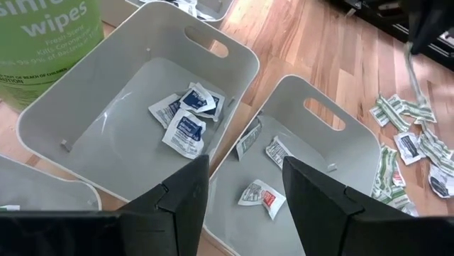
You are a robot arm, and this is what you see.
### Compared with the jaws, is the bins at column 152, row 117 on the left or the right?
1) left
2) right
1) left

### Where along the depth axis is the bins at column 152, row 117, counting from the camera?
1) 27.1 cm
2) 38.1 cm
1) 27.1 cm

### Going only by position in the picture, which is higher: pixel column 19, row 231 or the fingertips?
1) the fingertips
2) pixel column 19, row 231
1) the fingertips

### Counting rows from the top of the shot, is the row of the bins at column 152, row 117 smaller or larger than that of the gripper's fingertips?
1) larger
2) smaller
2) smaller

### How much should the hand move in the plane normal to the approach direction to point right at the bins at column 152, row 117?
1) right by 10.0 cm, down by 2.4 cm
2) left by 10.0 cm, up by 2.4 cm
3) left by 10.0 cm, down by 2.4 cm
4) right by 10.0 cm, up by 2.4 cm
3) left by 10.0 cm, down by 2.4 cm

